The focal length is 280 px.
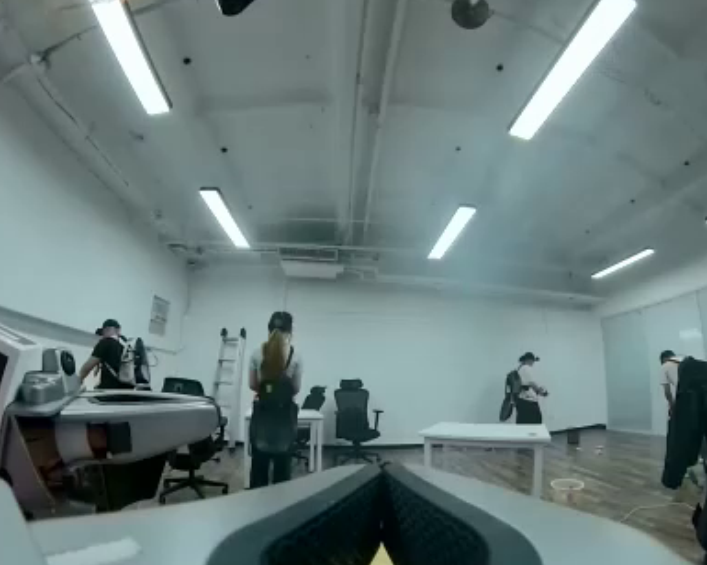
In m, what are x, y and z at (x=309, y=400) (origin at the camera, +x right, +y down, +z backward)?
(-0.634, 1.602, -3.574)

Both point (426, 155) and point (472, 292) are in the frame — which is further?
point (472, 292)

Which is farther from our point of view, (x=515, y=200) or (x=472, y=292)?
(x=472, y=292)

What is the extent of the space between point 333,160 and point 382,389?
3.231 meters

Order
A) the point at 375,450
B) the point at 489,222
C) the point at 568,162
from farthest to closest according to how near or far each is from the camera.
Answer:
the point at 489,222 → the point at 375,450 → the point at 568,162

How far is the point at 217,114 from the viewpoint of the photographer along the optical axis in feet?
8.144

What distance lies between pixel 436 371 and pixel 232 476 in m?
3.226

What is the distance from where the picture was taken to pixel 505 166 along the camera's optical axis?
3.039 meters

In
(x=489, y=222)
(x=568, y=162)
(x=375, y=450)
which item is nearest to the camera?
(x=568, y=162)

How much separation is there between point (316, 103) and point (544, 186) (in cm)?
293.3

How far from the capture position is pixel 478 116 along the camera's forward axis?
98.85 inches

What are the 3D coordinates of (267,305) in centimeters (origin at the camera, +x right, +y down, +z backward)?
(-145.4, 36.0, -462.5)

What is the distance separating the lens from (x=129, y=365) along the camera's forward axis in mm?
2319

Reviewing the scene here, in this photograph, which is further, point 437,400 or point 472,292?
point 472,292

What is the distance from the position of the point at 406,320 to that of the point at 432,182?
2164 millimetres

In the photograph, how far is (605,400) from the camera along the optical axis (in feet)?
12.044

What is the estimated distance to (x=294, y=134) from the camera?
277.7 cm

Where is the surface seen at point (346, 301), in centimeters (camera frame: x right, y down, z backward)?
(-12.5, 31.4, -462.0)

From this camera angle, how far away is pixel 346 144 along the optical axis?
266.4 centimetres

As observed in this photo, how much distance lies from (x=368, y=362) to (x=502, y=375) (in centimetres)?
229.1

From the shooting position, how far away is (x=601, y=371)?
389.8 centimetres

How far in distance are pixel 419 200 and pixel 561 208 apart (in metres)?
2.131

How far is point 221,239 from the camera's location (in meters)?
4.344
